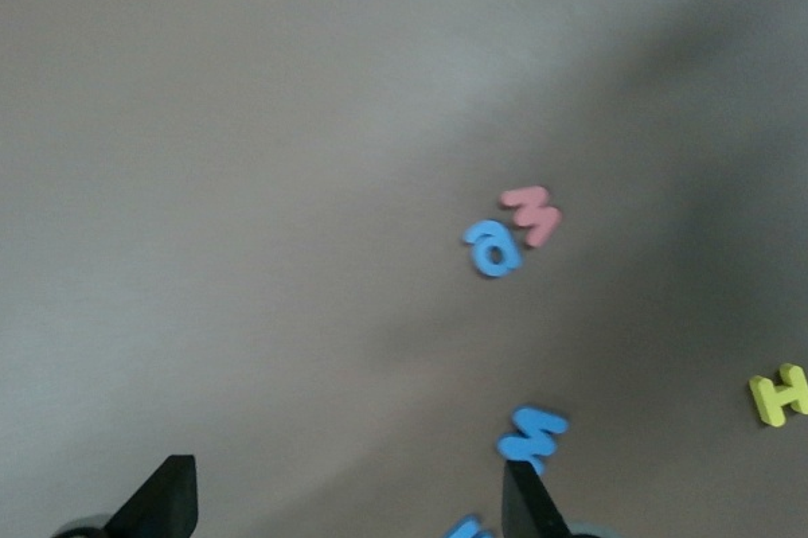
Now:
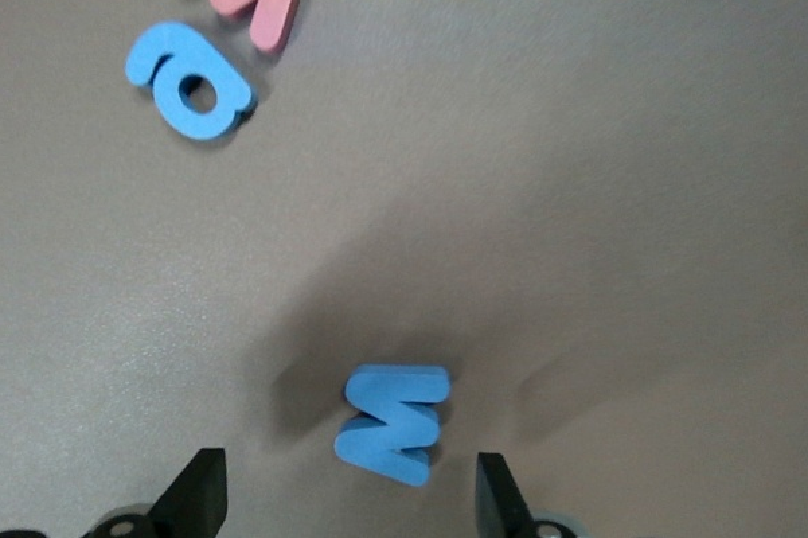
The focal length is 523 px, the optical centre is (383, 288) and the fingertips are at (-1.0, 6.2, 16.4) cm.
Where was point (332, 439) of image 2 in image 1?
[496, 441]
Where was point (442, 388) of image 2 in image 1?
[563, 426]
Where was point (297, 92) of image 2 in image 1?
[540, 265]
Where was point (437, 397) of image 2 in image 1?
[559, 430]
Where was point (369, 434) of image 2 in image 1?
[517, 442]
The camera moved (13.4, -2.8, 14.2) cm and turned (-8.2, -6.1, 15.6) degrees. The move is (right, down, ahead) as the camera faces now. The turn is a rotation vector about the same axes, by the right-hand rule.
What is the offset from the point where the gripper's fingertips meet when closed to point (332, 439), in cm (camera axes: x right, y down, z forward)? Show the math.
Same point in image 1: (496, 441)
Lens distortion: small
Without the rotation = (496, 441) rotated by (8.2, 6.1, -15.6) degrees = (579, 324)
Parallax in x = 579 - 332 = 247 px
Pixels from centre = 579 - 383 = 196 px
Depth = (focal length × move right - pixels from centre × move ahead) / parallax = (523 × 13.4 - 196 × 14.2) / 247 = (7008.2 - 2783.2) / 247 = 4225 / 247 = 17.1 cm
Right of the camera = (x - centre x) × depth / focal length = (332 - 383) × 17.1 / 523 = -1.7 cm
Down from the camera = (y - centre y) × depth / focal length = (439 - 288) × 17.1 / 523 = 4.9 cm
From the fingertips = (right, down, depth) - fingertips = (-1.7, 4.9, 17.1) - (-1.0, 6.2, 16.4) = (-0.7, -1.3, 0.7) cm
Would closing now pinch that exact spot? maybe
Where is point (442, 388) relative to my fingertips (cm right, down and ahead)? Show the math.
Same point in image 1: (563, 426)
Lens distortion: small
Without the rotation = (563, 426) rotated by (8.2, 6.1, -15.6) degrees = (644, 292)
Parallax in x = 644 - 442 = 202 px
Pixels from centre = 644 - 383 = 261 px
Depth = (focal length × move right - pixels from centre × move ahead) / parallax = (523 × 13.4 - 261 × 14.2) / 202 = (7008.2 - 3706.2) / 202 = 3302 / 202 = 16.3 cm
Right of the camera = (x - centre x) × depth / focal length = (442 - 383) × 16.3 / 523 = 1.8 cm
Down from the camera = (y - centre y) × depth / focal length = (388 - 288) × 16.3 / 523 = 3.1 cm
From the fingertips = (right, down, depth) - fingertips = (1.8, 3.1, 16.3) - (-1.0, 6.2, 16.4) = (2.8, -3.1, -0.1) cm
Would closing now pinch that exact spot? no
